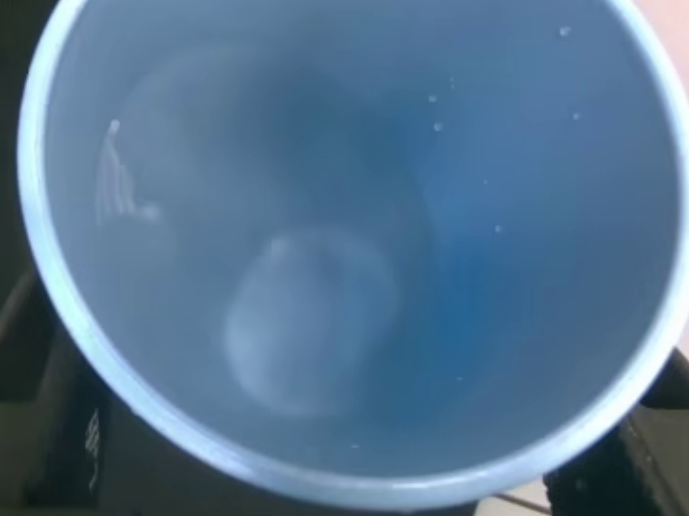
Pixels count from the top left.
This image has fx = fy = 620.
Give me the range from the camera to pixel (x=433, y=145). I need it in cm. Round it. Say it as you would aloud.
twelve centimetres
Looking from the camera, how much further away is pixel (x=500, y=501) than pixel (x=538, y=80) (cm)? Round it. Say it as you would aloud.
thirty-five centimetres
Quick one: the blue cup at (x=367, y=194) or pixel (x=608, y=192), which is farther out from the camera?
the blue cup at (x=367, y=194)
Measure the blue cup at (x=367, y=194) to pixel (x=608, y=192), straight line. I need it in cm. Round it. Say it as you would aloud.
five centimetres
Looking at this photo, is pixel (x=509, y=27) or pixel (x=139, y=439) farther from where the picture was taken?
pixel (x=139, y=439)
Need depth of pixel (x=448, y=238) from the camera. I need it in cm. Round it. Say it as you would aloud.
thirteen centimetres
